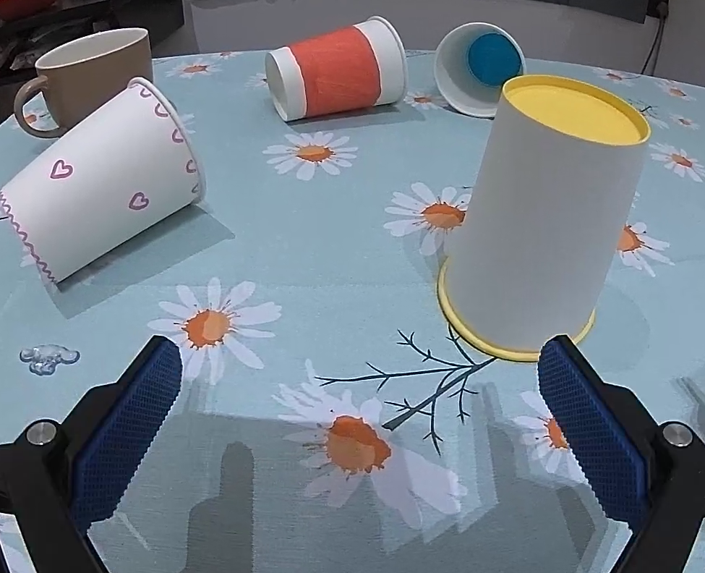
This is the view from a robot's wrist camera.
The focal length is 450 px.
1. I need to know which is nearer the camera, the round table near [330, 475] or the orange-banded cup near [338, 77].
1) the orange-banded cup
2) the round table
2)
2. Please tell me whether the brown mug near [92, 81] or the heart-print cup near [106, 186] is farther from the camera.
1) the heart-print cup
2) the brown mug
2)
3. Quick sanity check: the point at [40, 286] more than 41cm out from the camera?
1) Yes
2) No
2)
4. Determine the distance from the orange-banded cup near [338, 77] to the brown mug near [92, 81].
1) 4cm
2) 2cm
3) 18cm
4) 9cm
3)
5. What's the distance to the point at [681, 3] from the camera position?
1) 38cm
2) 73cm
2)
